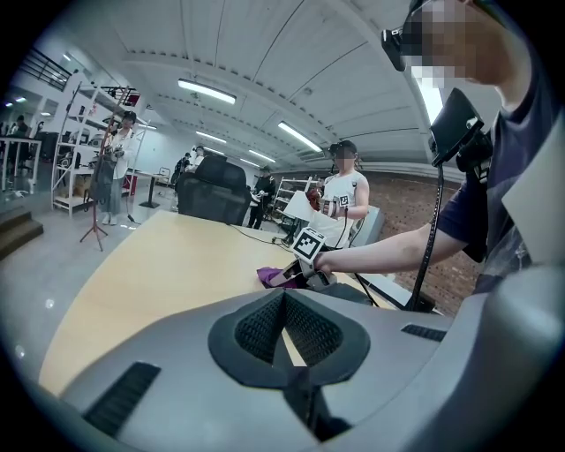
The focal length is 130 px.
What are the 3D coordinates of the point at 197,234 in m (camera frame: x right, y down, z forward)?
(-0.397, 0.043, 0.552)

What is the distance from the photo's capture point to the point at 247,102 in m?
2.381

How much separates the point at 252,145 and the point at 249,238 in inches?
217.43

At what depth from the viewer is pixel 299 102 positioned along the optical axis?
202.5 centimetres

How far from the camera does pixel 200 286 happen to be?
293 mm

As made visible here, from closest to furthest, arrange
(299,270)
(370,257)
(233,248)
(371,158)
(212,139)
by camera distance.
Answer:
(370,257)
(299,270)
(233,248)
(371,158)
(212,139)

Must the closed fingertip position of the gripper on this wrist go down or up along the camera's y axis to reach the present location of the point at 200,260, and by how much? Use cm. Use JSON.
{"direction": "down", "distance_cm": 6.5}

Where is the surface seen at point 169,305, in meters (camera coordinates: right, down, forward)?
(-0.237, 0.166, 0.201)

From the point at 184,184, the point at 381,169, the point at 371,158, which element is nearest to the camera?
the point at 184,184

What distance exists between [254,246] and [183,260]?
36.2cm

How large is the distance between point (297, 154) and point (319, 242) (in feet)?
15.642

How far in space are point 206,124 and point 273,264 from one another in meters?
5.794

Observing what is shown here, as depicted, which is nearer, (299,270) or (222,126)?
(299,270)

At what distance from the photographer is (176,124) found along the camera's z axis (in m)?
3.638

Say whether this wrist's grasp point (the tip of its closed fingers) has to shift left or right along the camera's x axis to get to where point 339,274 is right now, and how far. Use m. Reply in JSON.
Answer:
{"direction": "right", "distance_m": 0.307}

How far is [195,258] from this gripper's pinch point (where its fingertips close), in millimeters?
417

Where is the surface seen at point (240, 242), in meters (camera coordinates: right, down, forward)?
(-0.220, 0.088, 0.662)

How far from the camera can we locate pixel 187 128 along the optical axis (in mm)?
3795

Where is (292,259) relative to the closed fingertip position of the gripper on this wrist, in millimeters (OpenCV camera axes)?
(41, 128, 585)

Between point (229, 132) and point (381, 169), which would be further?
point (229, 132)

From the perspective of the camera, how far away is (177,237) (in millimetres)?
457

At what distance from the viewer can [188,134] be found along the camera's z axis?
4.119 meters

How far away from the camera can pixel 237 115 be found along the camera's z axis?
3.006 m

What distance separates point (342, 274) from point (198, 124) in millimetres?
6210

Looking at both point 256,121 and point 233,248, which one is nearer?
point 233,248

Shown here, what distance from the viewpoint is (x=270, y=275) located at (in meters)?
0.378

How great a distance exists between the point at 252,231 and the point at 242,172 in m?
0.438
